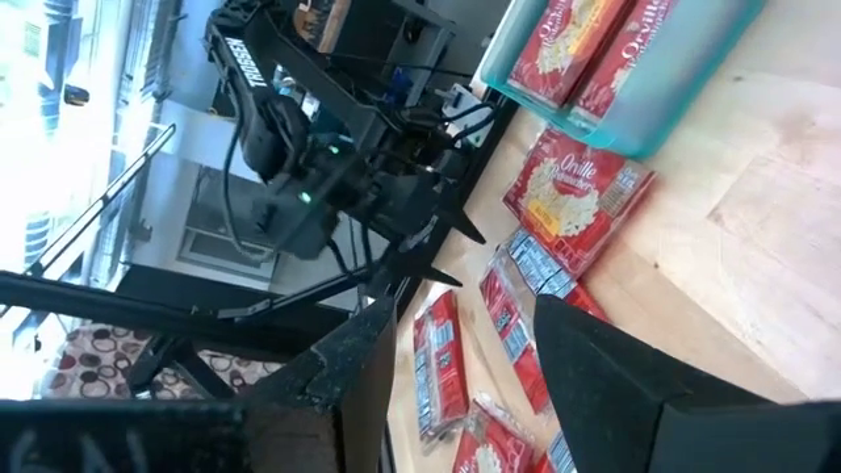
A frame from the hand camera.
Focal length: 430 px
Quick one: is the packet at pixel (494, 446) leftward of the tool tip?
No.
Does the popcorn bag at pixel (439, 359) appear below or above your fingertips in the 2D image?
The popcorn bag at pixel (439, 359) appears below the fingertips in the 2D image.
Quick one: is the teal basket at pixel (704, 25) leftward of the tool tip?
No.
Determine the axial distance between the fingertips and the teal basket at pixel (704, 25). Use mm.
The teal basket at pixel (704, 25) lies ahead of the gripper tips, along the gripper axis, by 215 millimeters.
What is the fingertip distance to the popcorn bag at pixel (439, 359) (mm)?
Right now, the popcorn bag at pixel (439, 359) is 422 millimeters from the gripper tips.
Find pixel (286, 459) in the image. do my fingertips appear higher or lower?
The fingertips are higher in the image.
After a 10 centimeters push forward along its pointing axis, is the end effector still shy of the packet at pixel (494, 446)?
Yes.
